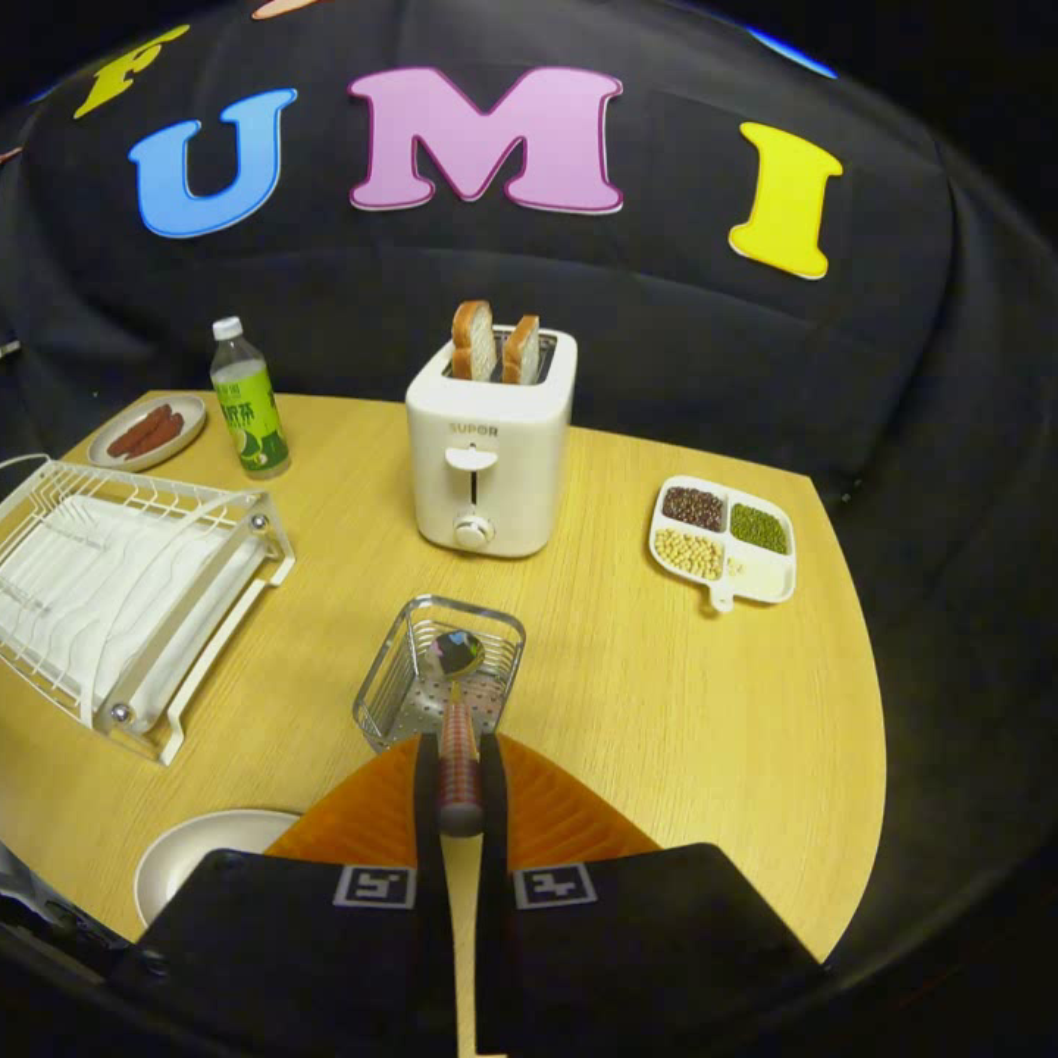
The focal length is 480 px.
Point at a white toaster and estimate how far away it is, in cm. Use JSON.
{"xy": [488, 428], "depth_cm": 31.8}
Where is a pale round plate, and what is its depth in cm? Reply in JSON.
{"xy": [247, 828], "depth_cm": 23.1}
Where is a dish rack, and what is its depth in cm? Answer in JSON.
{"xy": [109, 575], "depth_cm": 38.8}
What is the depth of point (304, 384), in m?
0.717
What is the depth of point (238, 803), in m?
0.257
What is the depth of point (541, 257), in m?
0.499
